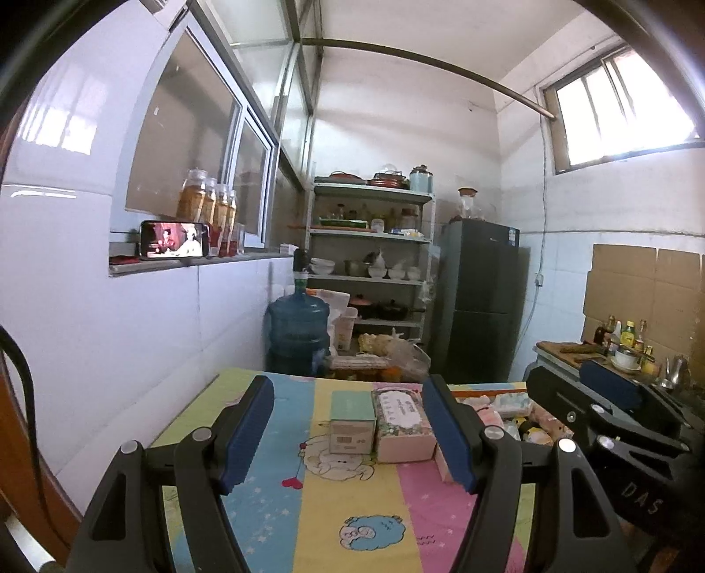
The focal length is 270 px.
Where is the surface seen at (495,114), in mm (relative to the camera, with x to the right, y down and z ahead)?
(1660, -2212, 2172)

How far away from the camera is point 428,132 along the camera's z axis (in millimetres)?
2218

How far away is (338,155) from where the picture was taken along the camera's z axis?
2.249 m

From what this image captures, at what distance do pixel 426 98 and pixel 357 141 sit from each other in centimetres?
98.1

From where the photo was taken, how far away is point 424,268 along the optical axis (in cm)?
216.1

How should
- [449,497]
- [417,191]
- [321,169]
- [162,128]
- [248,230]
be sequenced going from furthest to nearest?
[321,169] → [417,191] → [248,230] → [162,128] → [449,497]

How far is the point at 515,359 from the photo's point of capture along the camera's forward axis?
82.82 inches

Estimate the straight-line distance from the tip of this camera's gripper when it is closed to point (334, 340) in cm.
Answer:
148.2

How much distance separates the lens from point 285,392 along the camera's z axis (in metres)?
0.537

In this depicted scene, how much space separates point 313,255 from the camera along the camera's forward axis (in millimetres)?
2345

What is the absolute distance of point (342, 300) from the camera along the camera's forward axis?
151.8cm

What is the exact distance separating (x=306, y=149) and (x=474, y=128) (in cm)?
179.1

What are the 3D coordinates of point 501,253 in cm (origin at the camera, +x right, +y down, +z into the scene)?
(121.0, -43.2, 189.1)

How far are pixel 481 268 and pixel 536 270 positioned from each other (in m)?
0.551

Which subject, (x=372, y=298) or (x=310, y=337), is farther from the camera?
(x=372, y=298)

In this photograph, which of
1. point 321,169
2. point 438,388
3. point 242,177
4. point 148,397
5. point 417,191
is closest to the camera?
point 438,388

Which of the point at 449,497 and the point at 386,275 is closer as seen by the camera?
the point at 449,497

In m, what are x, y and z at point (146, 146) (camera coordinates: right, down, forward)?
(-0.387, -0.305, 0.334)

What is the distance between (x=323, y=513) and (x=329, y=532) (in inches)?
1.21

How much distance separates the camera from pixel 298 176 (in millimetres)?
1916

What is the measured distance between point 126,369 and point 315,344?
2.934 ft

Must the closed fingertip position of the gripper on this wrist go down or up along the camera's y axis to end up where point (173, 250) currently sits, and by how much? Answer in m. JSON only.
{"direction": "up", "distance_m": 0.138}

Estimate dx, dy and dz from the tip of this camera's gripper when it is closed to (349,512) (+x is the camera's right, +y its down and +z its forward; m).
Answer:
(0.000, 0.209, 0.123)

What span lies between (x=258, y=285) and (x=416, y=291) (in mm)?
1652

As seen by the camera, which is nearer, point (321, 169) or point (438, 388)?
point (438, 388)

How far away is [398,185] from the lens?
81.40 inches

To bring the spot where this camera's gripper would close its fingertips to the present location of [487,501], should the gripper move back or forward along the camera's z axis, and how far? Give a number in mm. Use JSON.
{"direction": "back", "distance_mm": 83}
